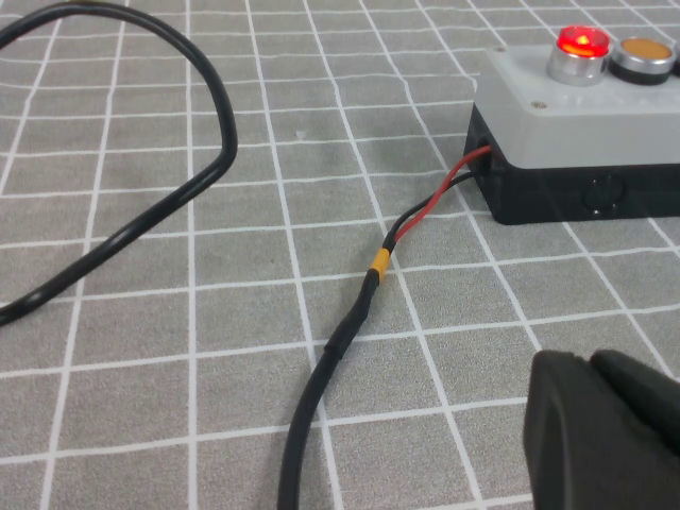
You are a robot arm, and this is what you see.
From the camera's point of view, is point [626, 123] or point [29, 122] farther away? point [29, 122]
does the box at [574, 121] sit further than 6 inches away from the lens yes
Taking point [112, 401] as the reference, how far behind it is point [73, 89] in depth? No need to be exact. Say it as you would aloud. seven inches
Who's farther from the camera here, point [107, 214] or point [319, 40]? point [319, 40]
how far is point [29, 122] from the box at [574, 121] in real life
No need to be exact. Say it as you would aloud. twelve inches
